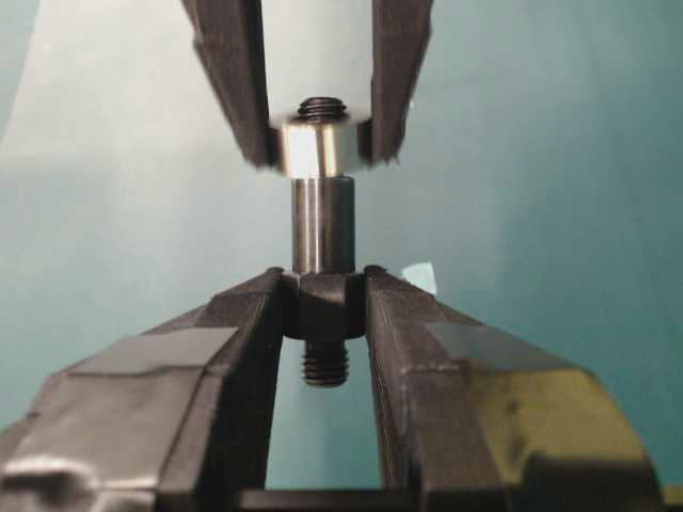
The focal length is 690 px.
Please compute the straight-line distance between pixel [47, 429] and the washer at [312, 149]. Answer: 10.0 cm
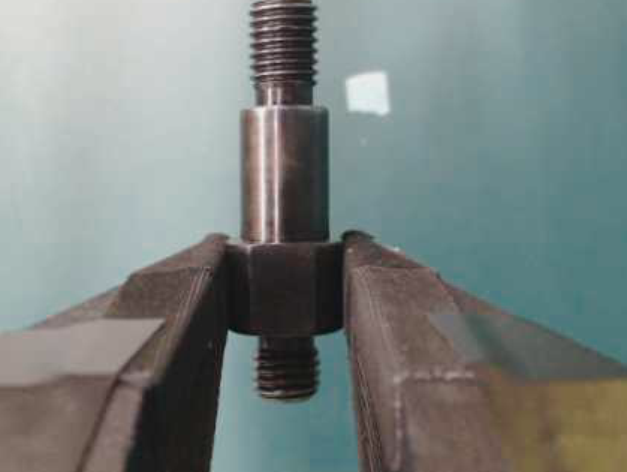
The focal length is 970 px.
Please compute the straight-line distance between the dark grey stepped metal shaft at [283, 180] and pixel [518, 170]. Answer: 13.5 cm
